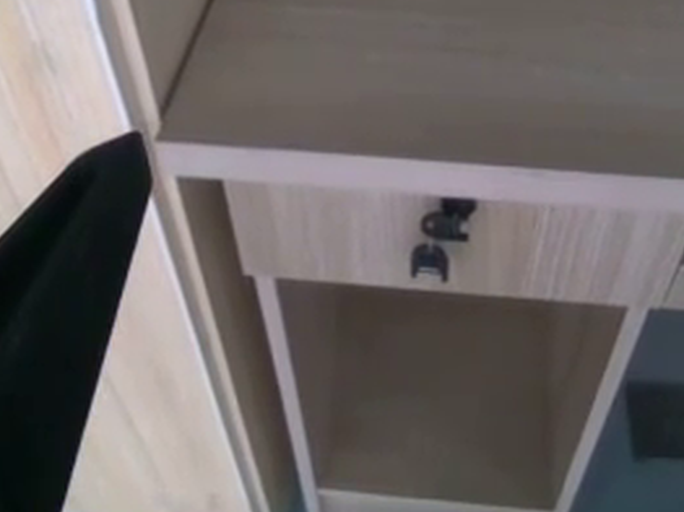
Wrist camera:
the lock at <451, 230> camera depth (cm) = 49.0
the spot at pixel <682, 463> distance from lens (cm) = 101.1
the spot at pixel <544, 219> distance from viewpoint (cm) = 49.2
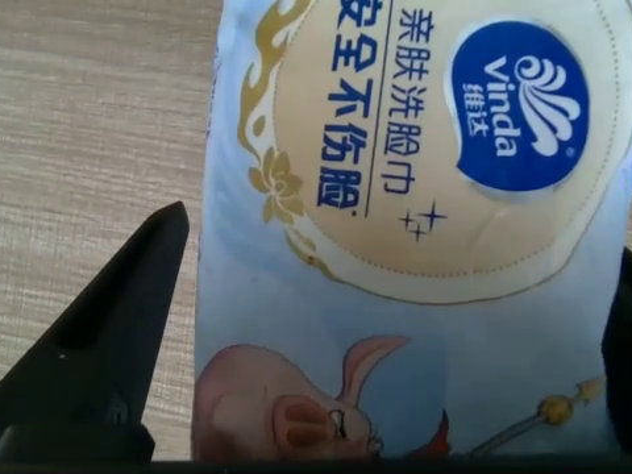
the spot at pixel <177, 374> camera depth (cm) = 17.3
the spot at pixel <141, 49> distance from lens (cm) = 17.2
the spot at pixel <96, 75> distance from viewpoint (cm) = 17.6
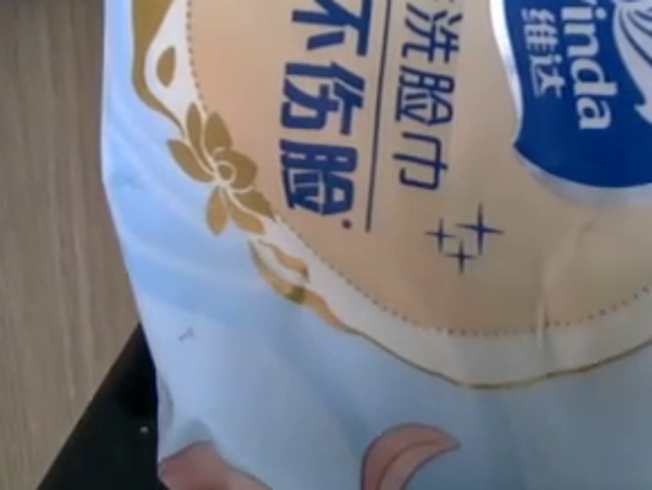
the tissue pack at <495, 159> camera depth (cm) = 6.2
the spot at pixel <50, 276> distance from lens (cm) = 26.4
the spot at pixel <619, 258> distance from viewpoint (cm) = 6.3
